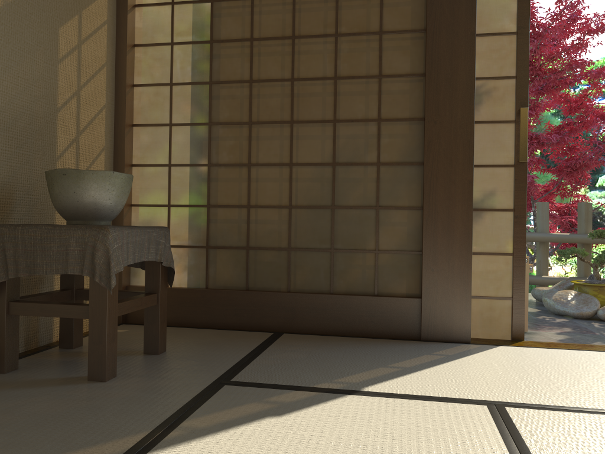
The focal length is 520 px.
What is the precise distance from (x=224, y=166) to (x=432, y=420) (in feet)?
6.60

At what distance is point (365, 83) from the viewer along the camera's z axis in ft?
9.89

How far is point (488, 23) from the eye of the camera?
9.82ft

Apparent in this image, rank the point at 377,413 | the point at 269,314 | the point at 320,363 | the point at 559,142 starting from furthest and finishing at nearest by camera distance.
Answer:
the point at 559,142 → the point at 269,314 → the point at 320,363 → the point at 377,413

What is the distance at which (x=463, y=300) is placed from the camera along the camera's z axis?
9.24 feet

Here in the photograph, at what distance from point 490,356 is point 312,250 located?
3.65ft

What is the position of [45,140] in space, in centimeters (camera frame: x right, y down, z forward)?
(-127, -43, 259)

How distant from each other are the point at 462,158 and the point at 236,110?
4.42 feet

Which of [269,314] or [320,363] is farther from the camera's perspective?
[269,314]

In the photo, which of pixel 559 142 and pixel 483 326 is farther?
pixel 559 142

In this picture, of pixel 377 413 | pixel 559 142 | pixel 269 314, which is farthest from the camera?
pixel 559 142

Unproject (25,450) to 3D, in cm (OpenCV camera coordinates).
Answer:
(-73, 59, 138)

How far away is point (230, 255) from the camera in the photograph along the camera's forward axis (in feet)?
10.4

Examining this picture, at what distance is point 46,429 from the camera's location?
152 centimetres

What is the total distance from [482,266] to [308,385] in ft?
4.79

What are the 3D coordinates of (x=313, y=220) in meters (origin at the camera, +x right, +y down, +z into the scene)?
(0.06, -0.04, 3.07)

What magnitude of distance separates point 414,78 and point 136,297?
74.8 inches

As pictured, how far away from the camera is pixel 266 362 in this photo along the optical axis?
91.2 inches

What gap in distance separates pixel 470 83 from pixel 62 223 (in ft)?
7.50

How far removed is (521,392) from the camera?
6.42 feet

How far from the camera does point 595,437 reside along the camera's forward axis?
153cm

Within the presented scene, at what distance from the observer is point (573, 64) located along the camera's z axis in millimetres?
5269
